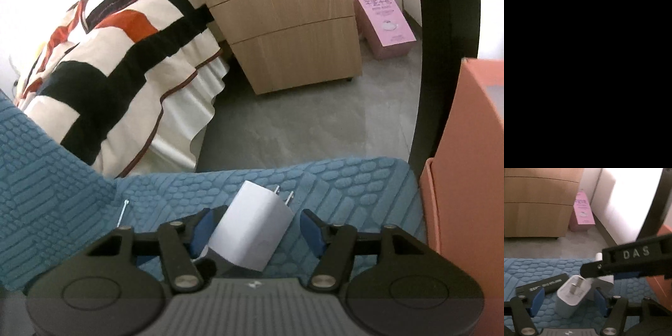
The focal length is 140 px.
Q: Is the pink box at (582, 212) at less than 30 inches from the camera? Write 1 for yes and 0 for no.
A: 0
Q: I'm wondering how far the spot at (631, 284) is from the wooden drawer cabinet at (540, 191).
A: 25.4 inches
Q: Please give distance of the spot at (508, 268) from the pink box at (582, 212).
A: 36.4 inches
